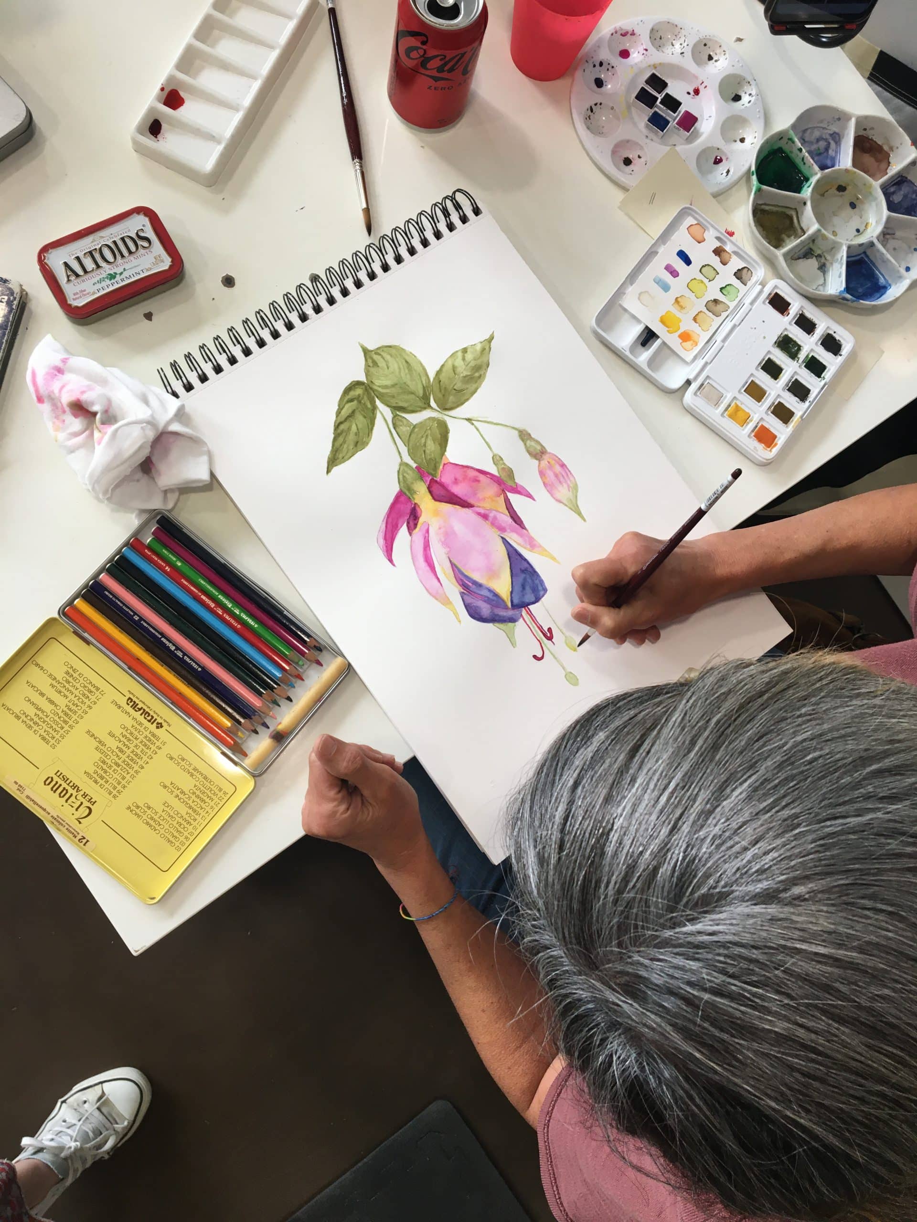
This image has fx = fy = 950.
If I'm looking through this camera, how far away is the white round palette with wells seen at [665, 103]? about 79.4 centimeters
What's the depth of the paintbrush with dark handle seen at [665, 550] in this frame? about 68.7 centimeters
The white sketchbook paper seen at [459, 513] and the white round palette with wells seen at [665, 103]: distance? about 39.5 centimeters
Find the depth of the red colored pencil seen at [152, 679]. about 71.4 centimeters
